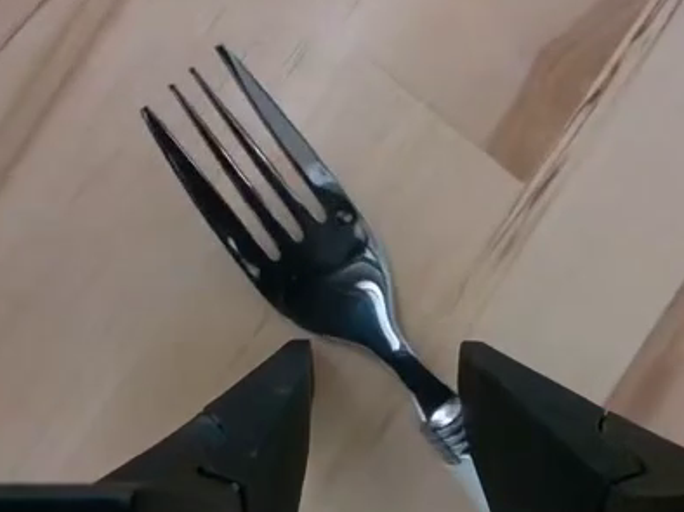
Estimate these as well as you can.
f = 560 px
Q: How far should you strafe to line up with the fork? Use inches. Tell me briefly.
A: 0.5 inches left or so.
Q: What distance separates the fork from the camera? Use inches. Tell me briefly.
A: The fork sits about 3.9 inches away.
